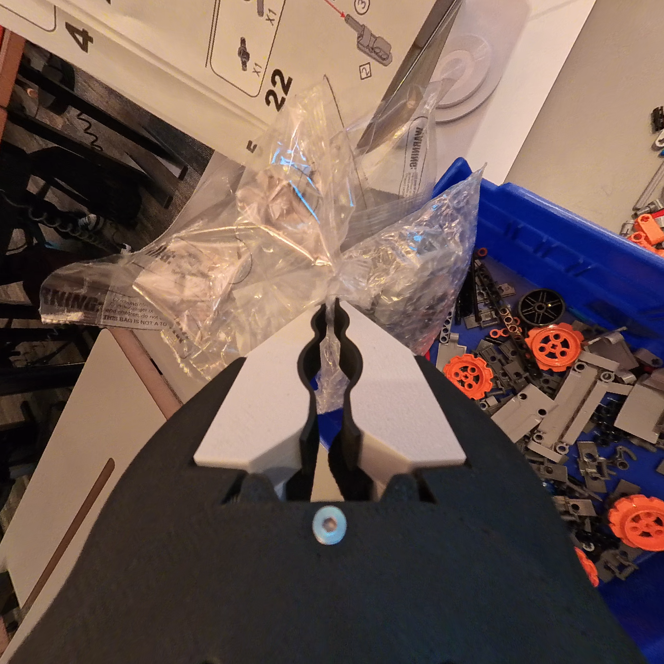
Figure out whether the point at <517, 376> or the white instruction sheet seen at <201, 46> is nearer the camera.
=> That's the white instruction sheet seen at <201, 46>.
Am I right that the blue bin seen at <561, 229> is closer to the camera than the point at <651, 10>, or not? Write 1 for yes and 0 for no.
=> 1
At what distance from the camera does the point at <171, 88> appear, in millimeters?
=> 162 mm or so.
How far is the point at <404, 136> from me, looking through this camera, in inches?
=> The point at <404, 136> sits about 5.5 in away.
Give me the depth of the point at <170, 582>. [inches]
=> Maybe 1.7 in.
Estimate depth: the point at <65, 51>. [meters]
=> Approximately 0.160 m.
